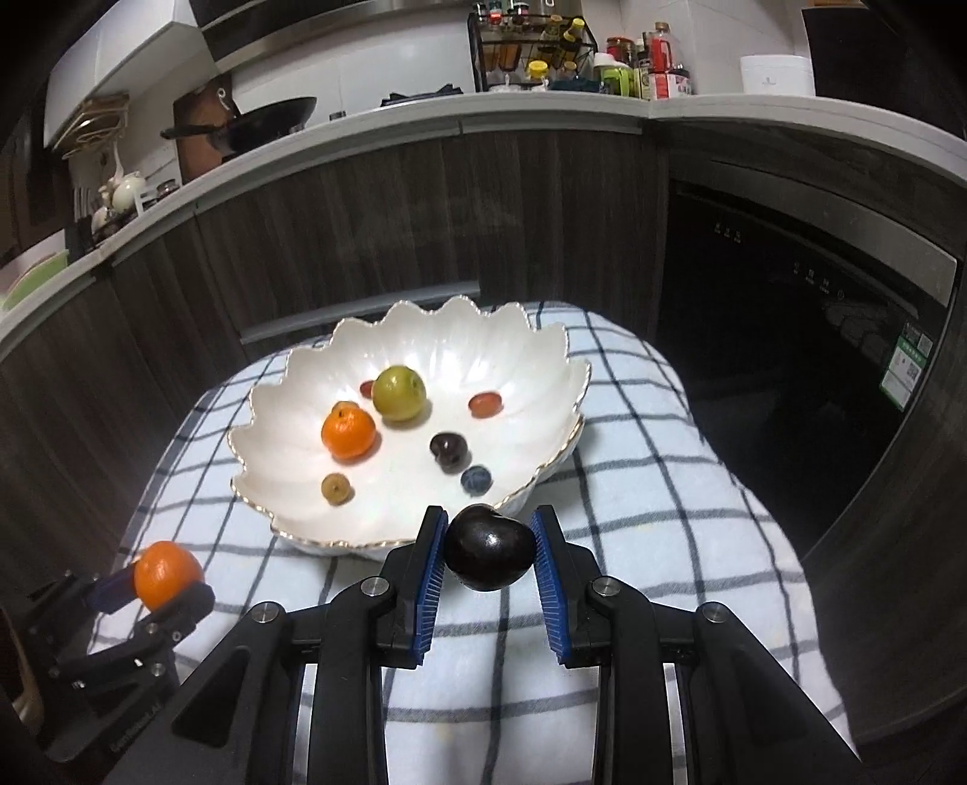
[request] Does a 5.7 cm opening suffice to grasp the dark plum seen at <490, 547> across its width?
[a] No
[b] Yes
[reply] b
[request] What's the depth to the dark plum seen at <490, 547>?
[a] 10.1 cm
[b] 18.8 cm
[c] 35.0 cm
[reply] a
